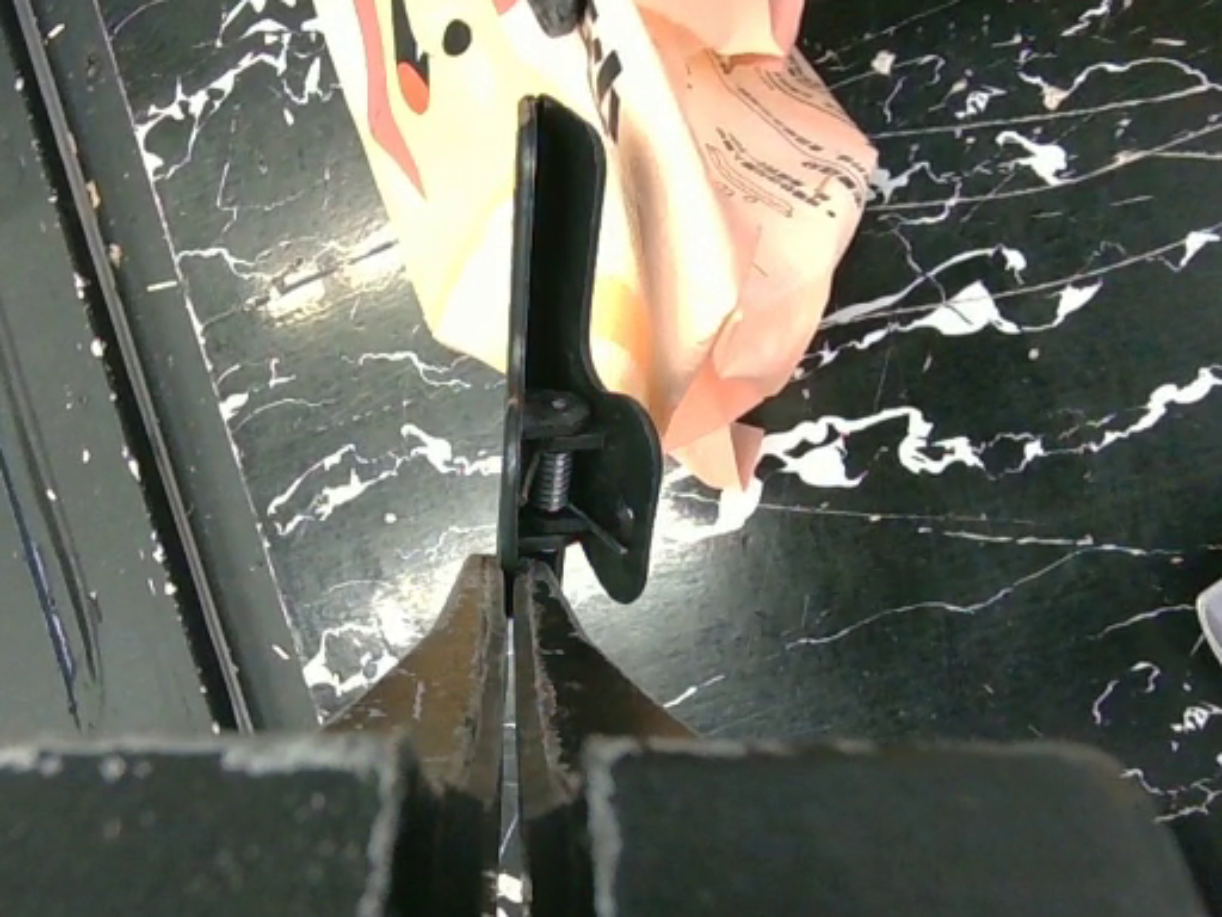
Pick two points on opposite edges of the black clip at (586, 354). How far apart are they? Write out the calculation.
Real size ≈ 6.0 cm
Edge pixels: (577, 541), (597, 135)
Size in pixels = √((597 - 577)² + (541 - 135)²) = 406 px
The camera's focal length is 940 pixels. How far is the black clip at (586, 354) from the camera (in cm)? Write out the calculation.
Depth = focal length · real size / size in pixels = 940 · 6.0 / 406 = 13.9 cm
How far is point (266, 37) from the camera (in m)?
0.345
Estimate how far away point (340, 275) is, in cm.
34.0
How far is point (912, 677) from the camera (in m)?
0.288
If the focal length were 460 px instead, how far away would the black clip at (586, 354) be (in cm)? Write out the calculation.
Depth = focal length · real size / size in pixels = 460 · 6.0 / 406 = 6.8 cm
